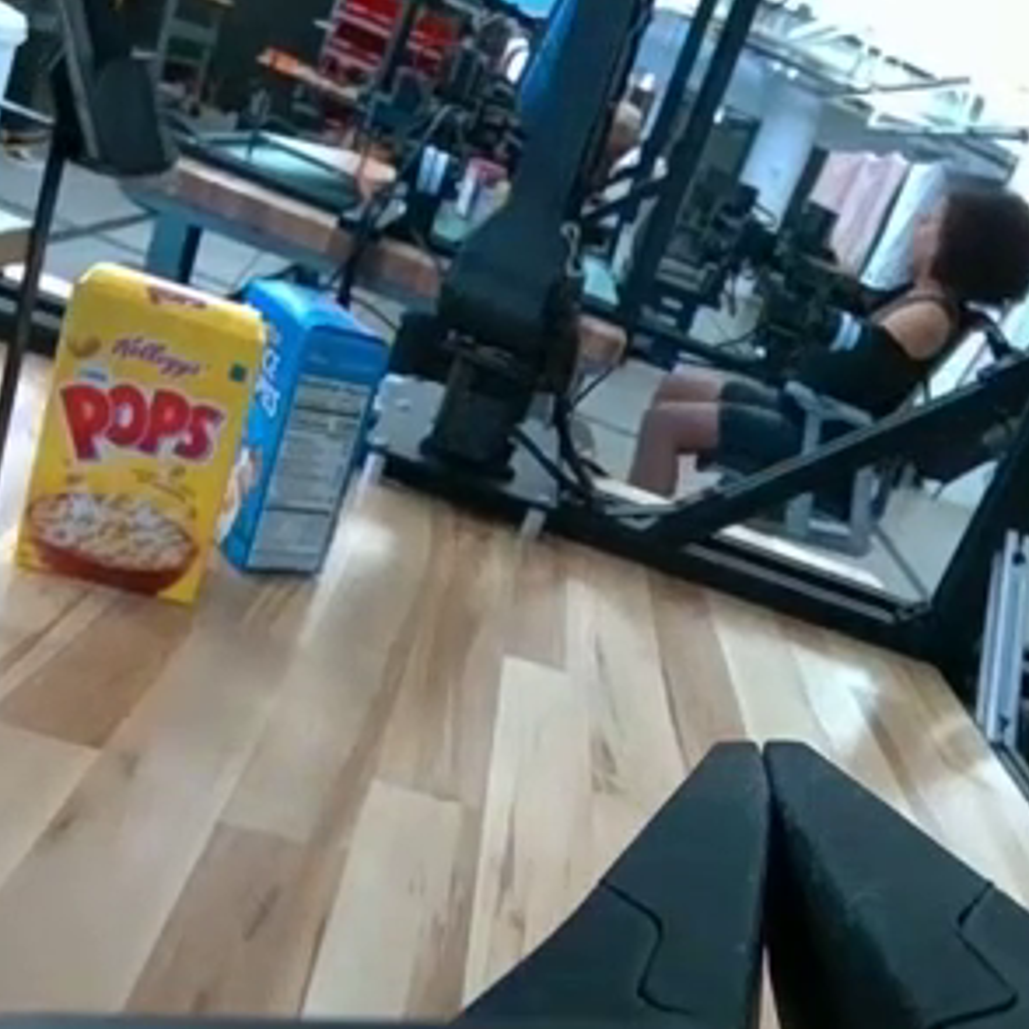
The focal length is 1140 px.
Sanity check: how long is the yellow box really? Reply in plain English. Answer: The maximum extent of the yellow box is roughly 12.7 cm.
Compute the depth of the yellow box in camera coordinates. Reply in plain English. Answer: The distance between the camera and the yellow box comes out to 44.2 cm.
